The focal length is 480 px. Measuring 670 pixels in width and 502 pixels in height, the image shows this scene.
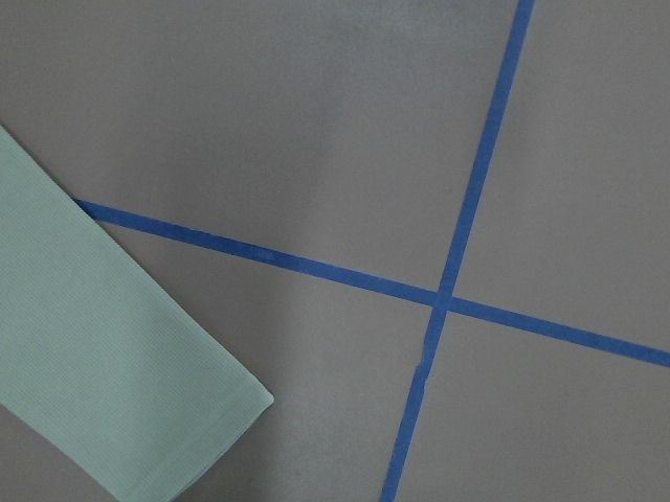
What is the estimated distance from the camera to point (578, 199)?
318mm

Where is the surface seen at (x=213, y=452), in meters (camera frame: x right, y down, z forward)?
(-0.083, 0.137, 0.327)

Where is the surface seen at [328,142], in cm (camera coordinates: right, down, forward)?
(-0.5, -6.9, 31.5)

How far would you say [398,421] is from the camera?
1.071 ft

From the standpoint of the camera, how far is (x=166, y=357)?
0.322m

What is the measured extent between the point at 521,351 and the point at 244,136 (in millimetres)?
232

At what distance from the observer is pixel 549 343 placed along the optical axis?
0.324 meters

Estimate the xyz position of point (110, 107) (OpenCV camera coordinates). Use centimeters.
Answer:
(-14.6, -9.2, 31.2)

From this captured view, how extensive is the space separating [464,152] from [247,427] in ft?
0.764

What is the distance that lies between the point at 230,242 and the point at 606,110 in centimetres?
26.0

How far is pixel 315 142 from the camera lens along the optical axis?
1.032ft

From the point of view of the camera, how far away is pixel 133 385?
1.062 feet

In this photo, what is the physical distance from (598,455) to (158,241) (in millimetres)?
330

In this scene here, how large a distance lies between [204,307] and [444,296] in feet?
0.522

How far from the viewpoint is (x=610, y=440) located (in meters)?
0.329

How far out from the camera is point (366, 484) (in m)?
0.329

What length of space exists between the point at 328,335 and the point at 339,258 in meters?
0.052

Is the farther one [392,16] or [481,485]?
[481,485]

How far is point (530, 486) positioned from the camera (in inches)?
13.00
